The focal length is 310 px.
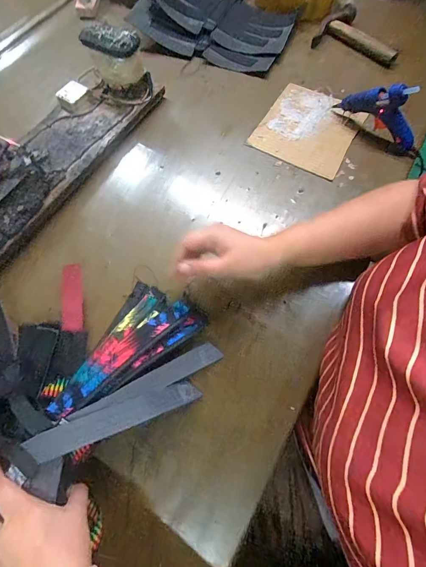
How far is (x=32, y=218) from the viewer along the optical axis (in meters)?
0.46

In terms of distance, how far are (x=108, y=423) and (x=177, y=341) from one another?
11.3 cm

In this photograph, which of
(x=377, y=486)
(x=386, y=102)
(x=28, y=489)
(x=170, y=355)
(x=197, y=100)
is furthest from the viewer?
(x=197, y=100)

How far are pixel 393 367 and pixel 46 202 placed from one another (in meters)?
0.48

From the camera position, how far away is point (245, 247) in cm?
35.6

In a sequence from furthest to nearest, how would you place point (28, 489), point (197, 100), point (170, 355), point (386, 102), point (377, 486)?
1. point (197, 100)
2. point (386, 102)
3. point (170, 355)
4. point (28, 489)
5. point (377, 486)

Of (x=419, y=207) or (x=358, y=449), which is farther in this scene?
(x=419, y=207)

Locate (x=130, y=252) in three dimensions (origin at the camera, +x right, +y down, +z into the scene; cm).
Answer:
(-12.3, -5.0, 46.5)

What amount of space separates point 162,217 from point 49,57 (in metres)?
0.50

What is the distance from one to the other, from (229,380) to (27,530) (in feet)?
0.76

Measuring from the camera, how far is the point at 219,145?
1.722 feet

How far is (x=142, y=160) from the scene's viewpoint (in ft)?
1.72

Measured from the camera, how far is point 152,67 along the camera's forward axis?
574 mm

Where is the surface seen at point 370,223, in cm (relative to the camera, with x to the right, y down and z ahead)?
(18.7, -7.4, 36.8)

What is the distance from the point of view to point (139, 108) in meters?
0.53

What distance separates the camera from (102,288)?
17.29 inches

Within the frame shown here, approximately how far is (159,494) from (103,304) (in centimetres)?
23.0

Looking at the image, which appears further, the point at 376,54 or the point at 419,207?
the point at 376,54

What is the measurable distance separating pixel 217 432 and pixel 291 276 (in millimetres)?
219

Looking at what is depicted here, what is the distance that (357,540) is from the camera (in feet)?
0.72

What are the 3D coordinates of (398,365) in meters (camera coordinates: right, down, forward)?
(0.133, 0.057, 0.235)

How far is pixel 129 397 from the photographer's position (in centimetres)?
36.2

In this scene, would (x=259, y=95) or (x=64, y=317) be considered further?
(x=259, y=95)
